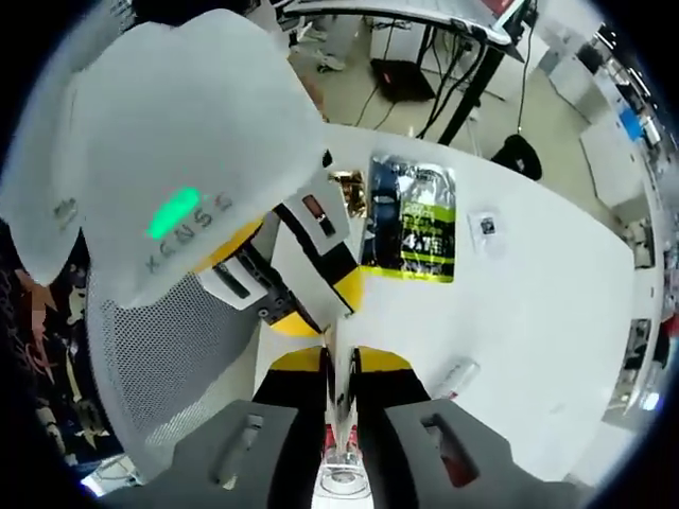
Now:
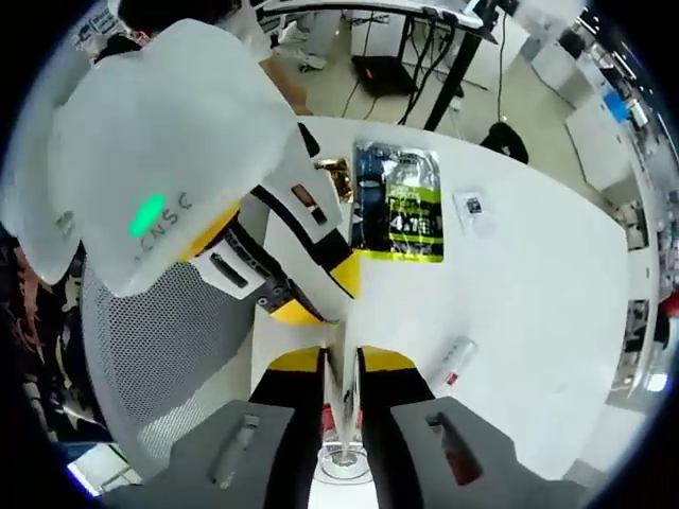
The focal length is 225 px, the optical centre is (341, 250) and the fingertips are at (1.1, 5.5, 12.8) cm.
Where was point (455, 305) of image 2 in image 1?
[462, 326]
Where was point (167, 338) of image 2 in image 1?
[169, 344]
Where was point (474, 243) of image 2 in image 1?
[485, 264]
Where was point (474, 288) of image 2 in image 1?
[481, 309]
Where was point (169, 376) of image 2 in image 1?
[170, 379]
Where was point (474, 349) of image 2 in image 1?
[476, 369]
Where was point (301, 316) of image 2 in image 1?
[301, 328]
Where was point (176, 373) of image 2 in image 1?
[177, 377]
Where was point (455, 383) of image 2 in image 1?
[455, 399]
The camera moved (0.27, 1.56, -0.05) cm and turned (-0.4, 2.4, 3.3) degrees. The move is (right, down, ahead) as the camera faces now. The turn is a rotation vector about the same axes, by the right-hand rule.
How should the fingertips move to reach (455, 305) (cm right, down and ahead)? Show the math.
Match in image 1: (462, 326)
Lens distortion: too large to triangulate
Depth ≈ 25.2 cm
Right of the camera ≈ 14.4 cm
Down from the camera ≈ 7.0 cm
Offset = (right, down, depth) − fingertips = (14.4, 7.0, 25.2) − (1.1, 5.5, 12.8) = (13.3, 1.5, 12.4) cm
Between the fingers? no
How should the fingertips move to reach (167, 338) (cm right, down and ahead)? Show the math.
Match in image 1: (169, 344)
Lens distortion: too large to triangulate
Depth ≈ 17.1 cm
Right of the camera ≈ -18.6 cm
Down from the camera ≈ 9.4 cm
Offset = (right, down, depth) − fingertips = (-18.6, 9.4, 17.1) − (1.1, 5.5, 12.8) = (-19.7, 3.9, 4.3) cm
Between the fingers? no
